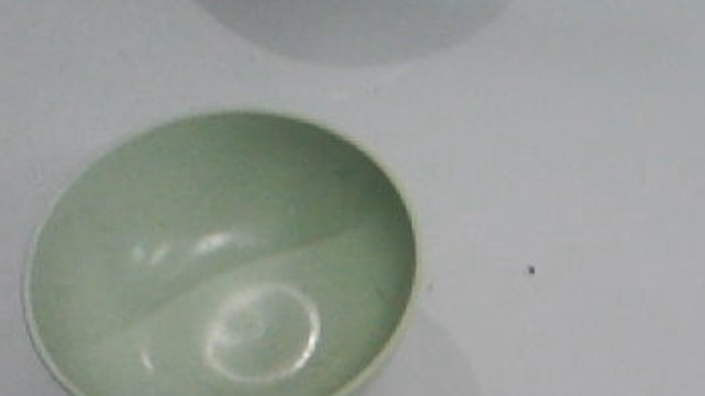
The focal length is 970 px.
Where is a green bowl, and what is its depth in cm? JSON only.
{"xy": [220, 282], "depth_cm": 40.1}
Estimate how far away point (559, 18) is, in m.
0.475
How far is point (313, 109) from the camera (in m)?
0.444
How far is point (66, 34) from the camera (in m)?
0.459
